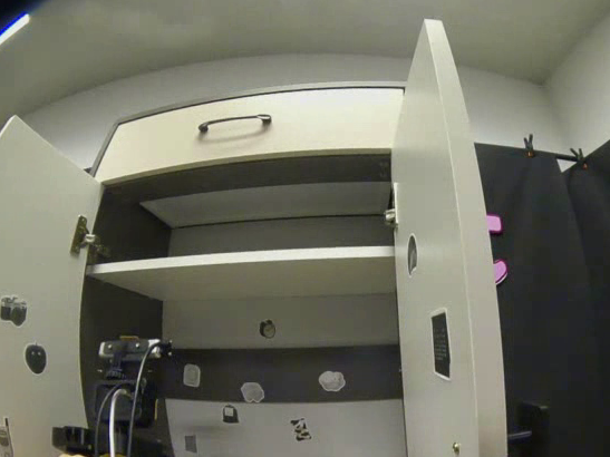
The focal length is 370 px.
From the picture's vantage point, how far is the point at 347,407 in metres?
0.60

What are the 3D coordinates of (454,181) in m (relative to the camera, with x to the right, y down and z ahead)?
(0.072, -0.029, 0.166)

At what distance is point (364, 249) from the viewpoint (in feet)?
1.51

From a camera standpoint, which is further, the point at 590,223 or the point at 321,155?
the point at 590,223

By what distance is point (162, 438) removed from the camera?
57.9 centimetres

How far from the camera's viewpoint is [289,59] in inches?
90.05

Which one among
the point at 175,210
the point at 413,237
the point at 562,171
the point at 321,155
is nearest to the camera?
the point at 413,237

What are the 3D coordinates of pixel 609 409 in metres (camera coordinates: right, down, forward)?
(0.796, 0.528, 0.574)

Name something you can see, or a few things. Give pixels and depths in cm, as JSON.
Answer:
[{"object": "dark handle", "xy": [264, 118], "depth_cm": 55.5}]

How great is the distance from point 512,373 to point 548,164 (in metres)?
0.82

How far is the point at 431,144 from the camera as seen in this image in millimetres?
223

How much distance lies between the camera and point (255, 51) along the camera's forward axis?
2.33 m

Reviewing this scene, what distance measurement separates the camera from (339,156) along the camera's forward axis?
528 mm

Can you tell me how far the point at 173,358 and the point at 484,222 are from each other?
2.287 feet

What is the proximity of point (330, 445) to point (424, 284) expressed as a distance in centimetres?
53.8

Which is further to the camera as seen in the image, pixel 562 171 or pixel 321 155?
pixel 562 171

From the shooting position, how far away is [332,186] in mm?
625

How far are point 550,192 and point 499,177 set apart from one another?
183mm
